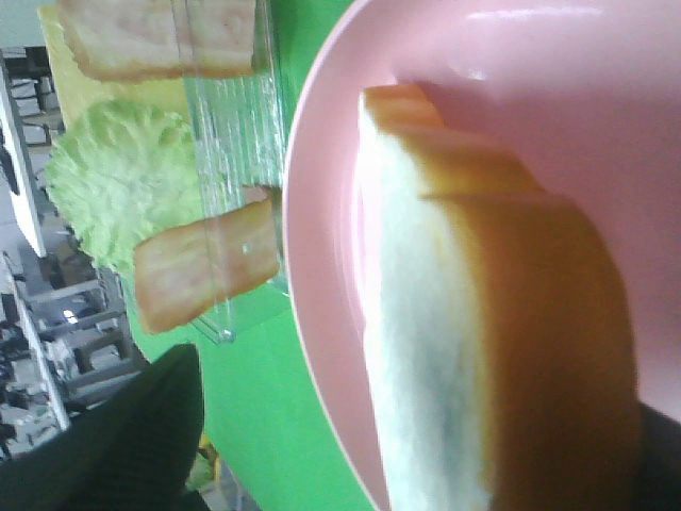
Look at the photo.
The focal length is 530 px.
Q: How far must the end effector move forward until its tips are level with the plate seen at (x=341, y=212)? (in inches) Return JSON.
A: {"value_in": 4.3}
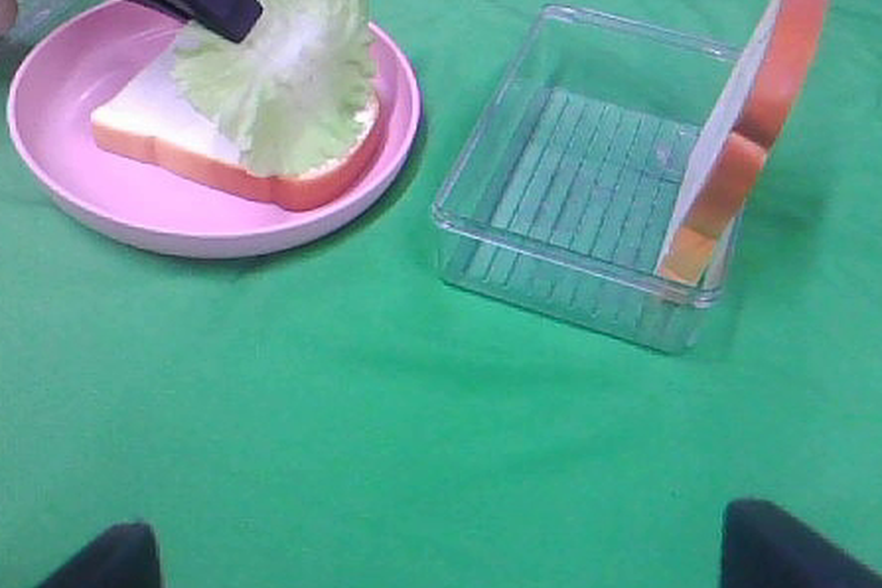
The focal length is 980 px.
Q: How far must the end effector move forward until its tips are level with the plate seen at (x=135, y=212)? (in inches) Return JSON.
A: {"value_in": 14.7}
